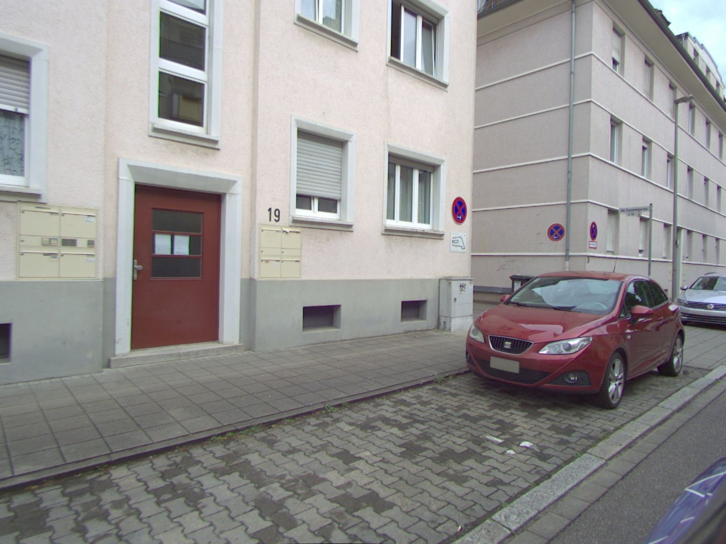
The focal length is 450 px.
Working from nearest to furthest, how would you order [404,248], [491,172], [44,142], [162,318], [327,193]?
[44,142] → [162,318] → [327,193] → [404,248] → [491,172]

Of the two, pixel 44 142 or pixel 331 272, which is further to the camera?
pixel 331 272

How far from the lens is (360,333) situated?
810 cm

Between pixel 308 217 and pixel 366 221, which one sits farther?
pixel 366 221

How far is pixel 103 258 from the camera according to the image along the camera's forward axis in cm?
531

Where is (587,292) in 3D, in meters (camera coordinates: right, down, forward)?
(3.63, 0.32, 7.54)

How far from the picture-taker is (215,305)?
657 cm

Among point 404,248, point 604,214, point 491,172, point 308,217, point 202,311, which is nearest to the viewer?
point 202,311

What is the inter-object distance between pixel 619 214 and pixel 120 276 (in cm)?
1638

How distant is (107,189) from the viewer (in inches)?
211

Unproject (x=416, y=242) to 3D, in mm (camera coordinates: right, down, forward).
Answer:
(1066, -574, 9169)

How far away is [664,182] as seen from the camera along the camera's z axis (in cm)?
1965

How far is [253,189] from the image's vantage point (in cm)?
668

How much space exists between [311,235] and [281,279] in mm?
950

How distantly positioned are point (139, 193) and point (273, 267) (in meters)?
2.11

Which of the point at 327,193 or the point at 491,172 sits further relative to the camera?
the point at 491,172

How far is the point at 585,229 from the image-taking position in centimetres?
1441

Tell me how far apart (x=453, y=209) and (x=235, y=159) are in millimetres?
5180

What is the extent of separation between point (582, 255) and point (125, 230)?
13.3 m

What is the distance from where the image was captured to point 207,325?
21.3ft

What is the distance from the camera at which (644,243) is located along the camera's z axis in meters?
18.5

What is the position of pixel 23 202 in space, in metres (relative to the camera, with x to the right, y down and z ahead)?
(-3.68, -0.72, 4.67)

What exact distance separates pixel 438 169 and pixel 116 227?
6572 millimetres
